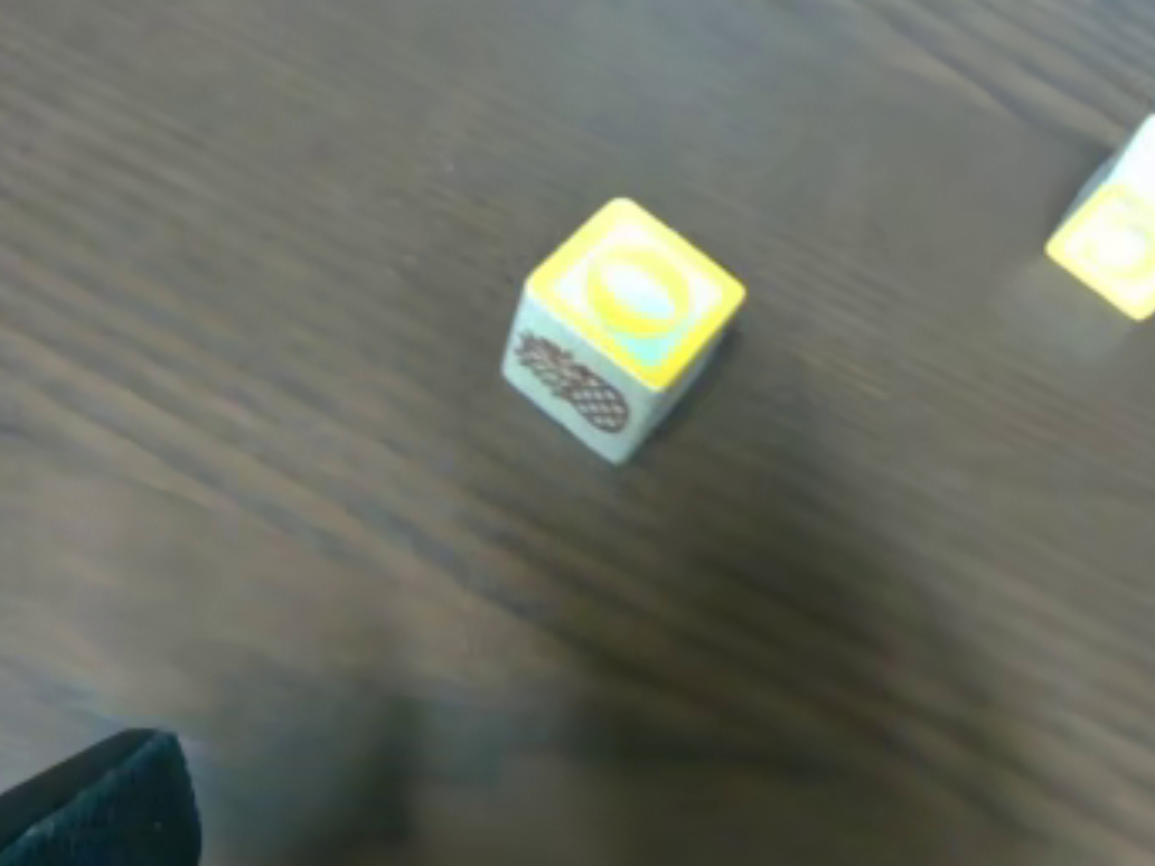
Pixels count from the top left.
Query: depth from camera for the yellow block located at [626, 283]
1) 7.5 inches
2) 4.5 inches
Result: 1
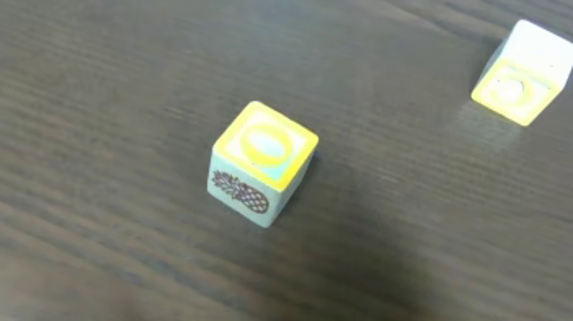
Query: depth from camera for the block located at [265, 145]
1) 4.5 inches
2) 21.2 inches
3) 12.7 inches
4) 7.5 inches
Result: 4
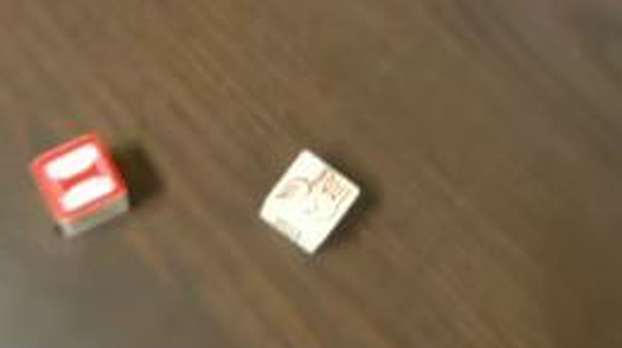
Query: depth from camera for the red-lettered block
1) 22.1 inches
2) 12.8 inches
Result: 2
